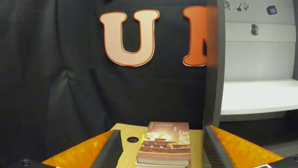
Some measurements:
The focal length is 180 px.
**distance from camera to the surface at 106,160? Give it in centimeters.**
11.5 centimeters.

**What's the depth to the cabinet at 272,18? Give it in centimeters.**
49.7 centimeters.

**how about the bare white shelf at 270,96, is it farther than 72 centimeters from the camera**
No.

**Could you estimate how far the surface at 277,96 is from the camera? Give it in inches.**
15.8 inches.

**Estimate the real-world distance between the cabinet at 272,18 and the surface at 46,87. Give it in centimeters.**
112.7 centimeters.

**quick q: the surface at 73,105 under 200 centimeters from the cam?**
Yes.

